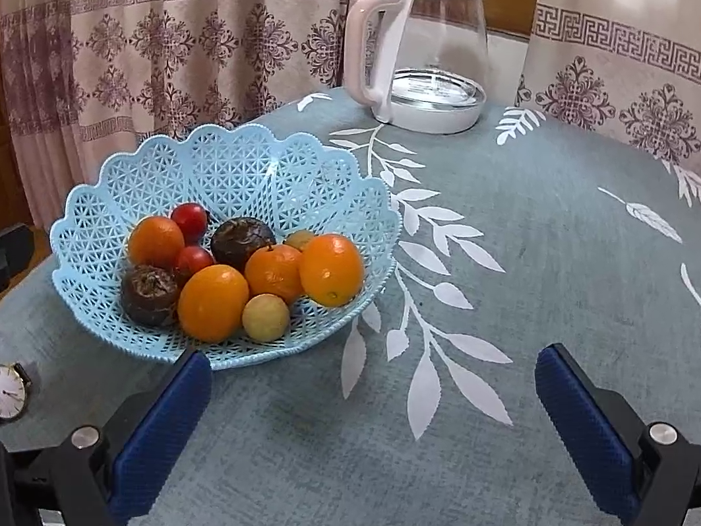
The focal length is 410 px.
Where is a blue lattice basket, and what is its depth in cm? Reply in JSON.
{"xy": [295, 184], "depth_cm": 30.9}
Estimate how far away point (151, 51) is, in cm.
84.2
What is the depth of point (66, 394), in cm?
16.5
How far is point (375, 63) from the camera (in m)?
0.44
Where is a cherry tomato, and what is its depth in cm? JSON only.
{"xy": [192, 259], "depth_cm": 22.9}
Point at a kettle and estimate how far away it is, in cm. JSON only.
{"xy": [430, 71], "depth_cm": 47.3}
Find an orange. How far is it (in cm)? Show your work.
Location: (331, 261)
Opposite edges: (332, 234), (332, 306)
Span in pixels = 306 - 234 = 72 px
True span ≈ 3.9 cm
Depth = focal length × true span / span in pixels = 410 × 3.9 / 72 = 22.2 cm
